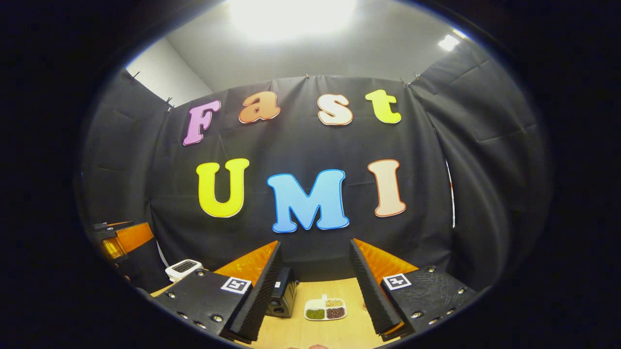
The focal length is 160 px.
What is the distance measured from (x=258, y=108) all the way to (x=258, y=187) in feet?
1.620

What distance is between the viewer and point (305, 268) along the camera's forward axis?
618 millimetres

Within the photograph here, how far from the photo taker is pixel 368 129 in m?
0.737

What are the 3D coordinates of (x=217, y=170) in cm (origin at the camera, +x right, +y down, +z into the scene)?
(-47.2, -4.3, 67.8)

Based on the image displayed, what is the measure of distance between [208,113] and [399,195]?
121.3 cm

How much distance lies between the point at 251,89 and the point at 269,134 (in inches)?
17.41

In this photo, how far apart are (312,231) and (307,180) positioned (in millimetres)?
262

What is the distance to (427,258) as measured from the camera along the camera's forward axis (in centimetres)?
58.4

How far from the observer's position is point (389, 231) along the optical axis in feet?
2.095

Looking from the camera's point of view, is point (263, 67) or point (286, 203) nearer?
point (286, 203)

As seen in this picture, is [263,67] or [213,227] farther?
[263,67]

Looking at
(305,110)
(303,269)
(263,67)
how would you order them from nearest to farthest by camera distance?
(303,269) < (305,110) < (263,67)

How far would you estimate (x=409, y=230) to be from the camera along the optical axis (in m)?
0.635

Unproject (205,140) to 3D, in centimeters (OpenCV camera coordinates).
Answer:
(-59.6, -23.7, 70.1)

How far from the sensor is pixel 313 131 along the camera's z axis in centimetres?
72.9

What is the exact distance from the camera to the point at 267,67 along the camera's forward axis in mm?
1434

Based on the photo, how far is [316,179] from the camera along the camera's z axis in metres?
0.682

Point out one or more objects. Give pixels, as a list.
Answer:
- food tray (326, 309)
